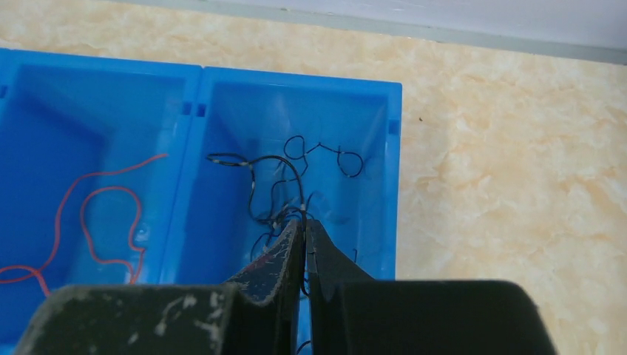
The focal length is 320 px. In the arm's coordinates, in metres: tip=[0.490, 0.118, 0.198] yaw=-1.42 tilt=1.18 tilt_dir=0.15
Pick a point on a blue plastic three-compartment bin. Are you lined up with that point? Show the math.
Blue plastic three-compartment bin: at (97, 112)
Where the gripper would land if lowered vertically: (309, 254)
Error right in the image ≈ -0.201 m
Error up in the image ≈ 0.126 m
Image right, in the arm's axes = (cos(yaw), sin(yaw)) = (cos(-1.42), sin(-1.42)) = (0.150, -0.989)
Image up, in the arm's axes = (-sin(yaw), cos(yaw)) = (0.989, 0.150)
Move = error right · image right + error up · image up = -0.201 · (0.150, -0.989) + 0.126 · (0.989, 0.150) = (0.094, 0.218) m
Goal = tip + move = (0.490, 0.118) + (0.094, 0.218) = (0.584, 0.336) m
Length of the move = √(0.094² + 0.218²) = 0.237 m
Lined up (within 0.02 m)? 0.237 ≥ 0.02, so no
